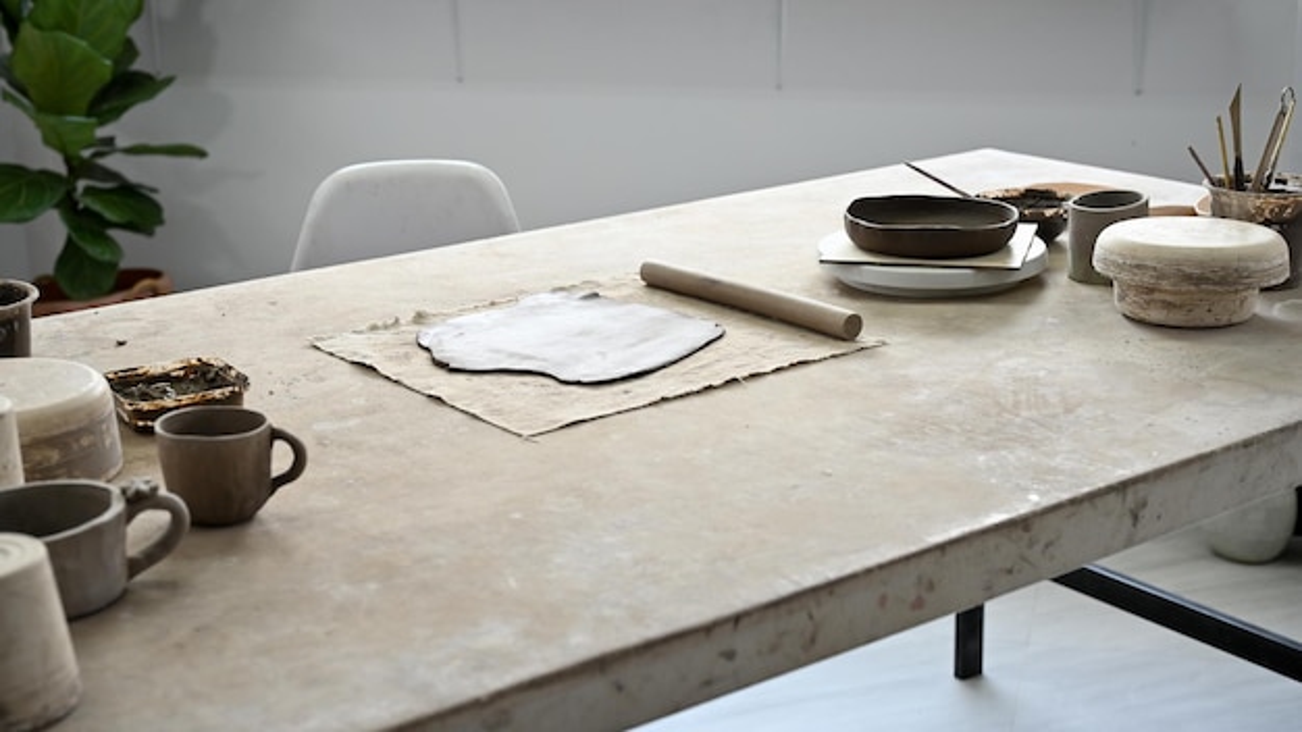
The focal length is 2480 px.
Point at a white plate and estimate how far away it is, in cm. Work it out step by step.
Location: (932, 275)
Endpoints: (820, 265), (1043, 271)
Apparent size = sqrt((1043 - 820)^2 + (271 - 265)^2) = 223 px
Physical size ≈ 23.3 cm
Distance = focal length * physical size / apparent size = 2480 * 23.3 / 223 = 259.1 cm
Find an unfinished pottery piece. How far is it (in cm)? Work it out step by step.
Location: (568, 337)
Endpoints: (417, 340), (722, 333)
Apparent size = sqrt((722 - 417)^2 + (340 - 333)^2) = 305 px
Physical size ≈ 30.4 cm
Distance = focal length * physical size / apparent size = 2480 * 30.4 / 305 = 247.2 cm
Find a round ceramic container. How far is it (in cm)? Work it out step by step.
Location: (1190, 269)
Endpoints: (1095, 267), (1288, 269)
Apparent size = sqrt((1288 - 1095)^2 + (269 - 267)^2) = 193 px
Physical size ≈ 19.2 cm
Distance = focal length * physical size / apparent size = 2480 * 19.2 / 193 = 246.7 cm
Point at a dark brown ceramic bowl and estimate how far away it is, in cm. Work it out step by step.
Location: (930, 225)
Endpoints: (845, 225), (1016, 227)
Apparent size = sqrt((1016 - 845)^2 + (227 - 225)^2) = 171 px
Physical size ≈ 18.3 cm
Distance = focal length * physical size / apparent size = 2480 * 18.3 / 171 = 265.4 cm
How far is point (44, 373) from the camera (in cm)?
213.2
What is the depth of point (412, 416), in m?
2.28
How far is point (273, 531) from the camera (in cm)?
204.4
